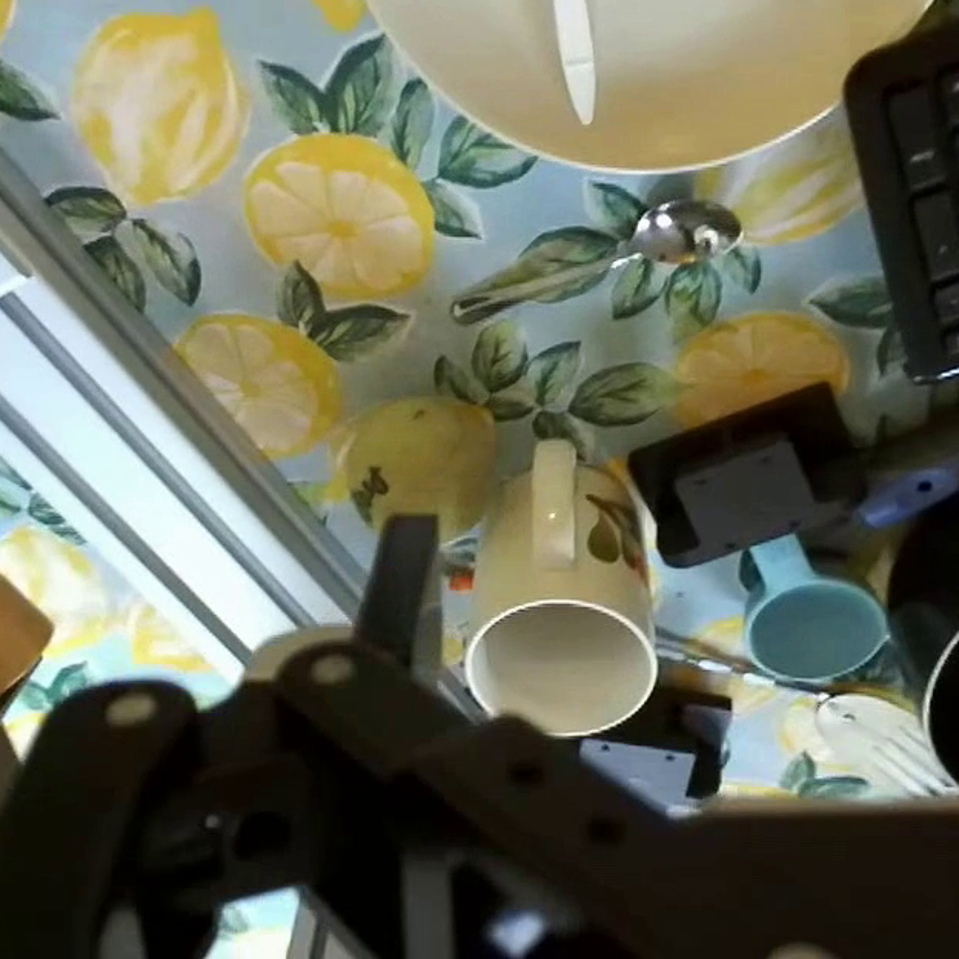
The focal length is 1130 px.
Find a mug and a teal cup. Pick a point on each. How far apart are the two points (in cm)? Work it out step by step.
Mug: at (561, 661), depth ~ 52.3 cm
Teal cup: at (813, 618), depth ~ 56.2 cm
Offset in the image plane ~ 12.7 cm
Depth offset = 56.2 - 52.3 = 3.9 cm
Straight-line distance = sqrt(offset in the image plane**2 + depth offset**2) = sqrt(12.7**2 + 3.9**2) = 13.3 cm
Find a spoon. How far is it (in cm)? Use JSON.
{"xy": [690, 231], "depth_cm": 44.7}
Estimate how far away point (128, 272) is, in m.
0.492
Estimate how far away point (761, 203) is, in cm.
46.5
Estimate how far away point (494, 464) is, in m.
0.498
